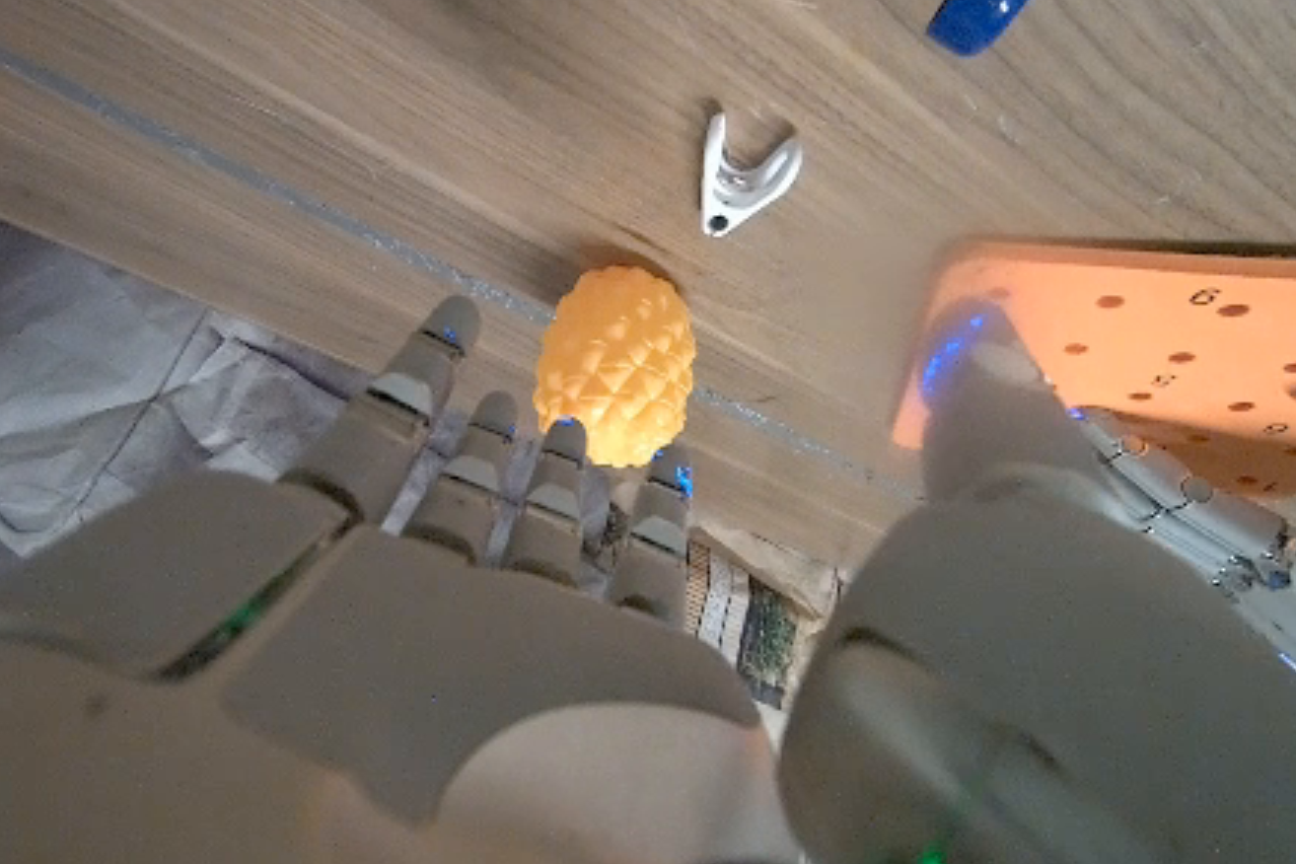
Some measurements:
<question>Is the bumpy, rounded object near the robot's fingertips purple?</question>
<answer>No, the bumpy, rounded object is yellow-orange.</answer>
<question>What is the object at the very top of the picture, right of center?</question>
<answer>A partly visible, glossy blue object</answer>
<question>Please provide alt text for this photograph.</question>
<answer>A grey robotic hand reaches over a wooden surface holding several small, colorful objects.</answer>
<question>the object at (616,365), width
[cm]</question>
<answer>Around 7.6 cm, I'd say.</answer>
